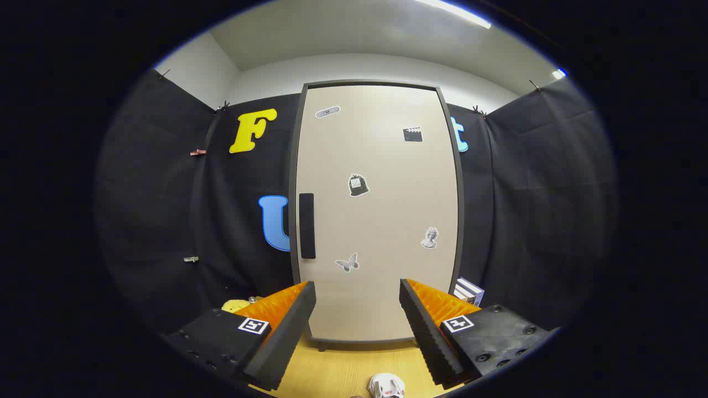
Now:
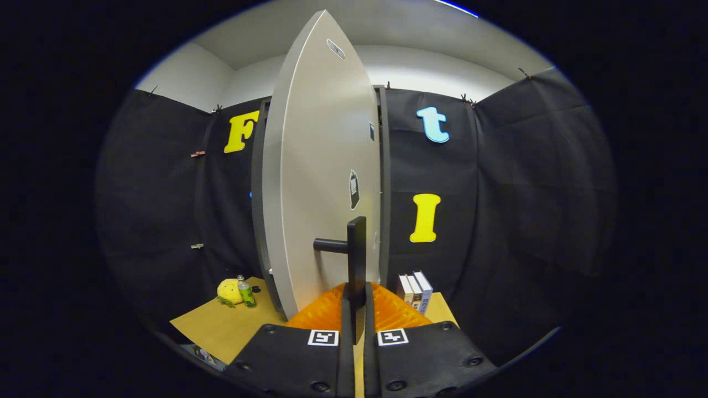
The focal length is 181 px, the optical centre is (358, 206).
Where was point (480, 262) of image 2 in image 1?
[499, 267]
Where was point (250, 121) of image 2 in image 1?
[262, 120]
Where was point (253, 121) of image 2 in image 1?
[266, 120]
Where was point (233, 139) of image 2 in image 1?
[241, 138]
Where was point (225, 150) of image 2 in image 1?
[231, 150]
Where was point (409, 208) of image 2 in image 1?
hidden
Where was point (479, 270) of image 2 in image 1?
[498, 274]
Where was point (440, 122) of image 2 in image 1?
[459, 132]
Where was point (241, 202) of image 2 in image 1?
[252, 208]
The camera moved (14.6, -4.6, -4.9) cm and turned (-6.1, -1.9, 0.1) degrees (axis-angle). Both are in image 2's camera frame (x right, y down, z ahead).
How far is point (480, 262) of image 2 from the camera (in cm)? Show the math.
In image 1: (499, 267)
Lens distortion: too large to triangulate
Estimated depth ≈ 81.2 cm
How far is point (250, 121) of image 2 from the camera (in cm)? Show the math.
In image 1: (262, 120)
Lens distortion: too large to triangulate
Estimated depth ≈ 80.4 cm
